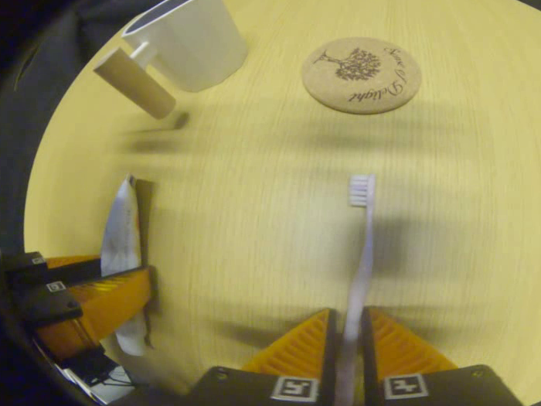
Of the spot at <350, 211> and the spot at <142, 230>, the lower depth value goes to the spot at <350, 211>.
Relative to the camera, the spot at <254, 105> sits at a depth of 17.6 centimetres.
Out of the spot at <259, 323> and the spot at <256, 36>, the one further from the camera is the spot at <256, 36>.
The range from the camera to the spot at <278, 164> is 15.9 centimetres.
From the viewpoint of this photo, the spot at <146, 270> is 16.9 centimetres away.
